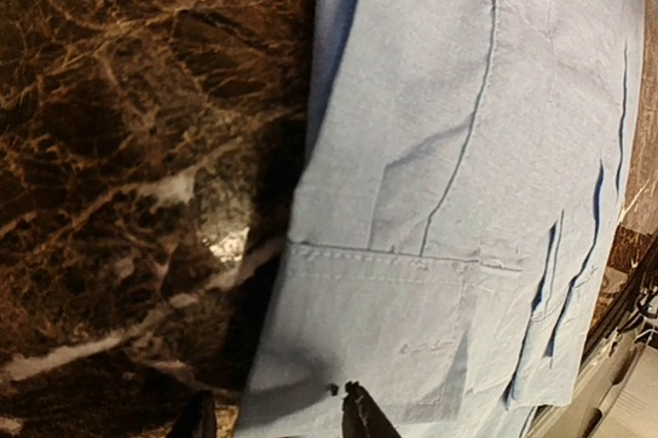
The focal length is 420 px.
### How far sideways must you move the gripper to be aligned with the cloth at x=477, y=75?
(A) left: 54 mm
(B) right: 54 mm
B

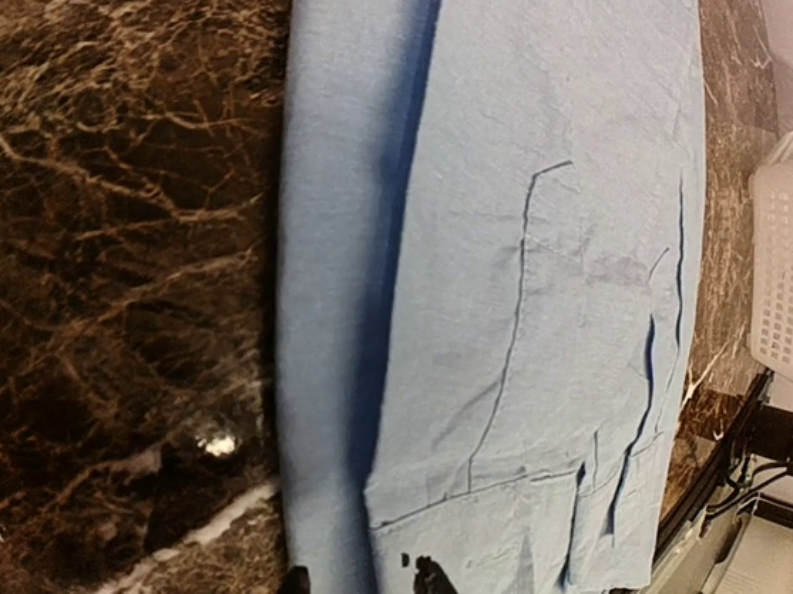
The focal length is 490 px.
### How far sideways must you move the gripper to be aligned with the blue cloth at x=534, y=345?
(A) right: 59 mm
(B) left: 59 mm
A

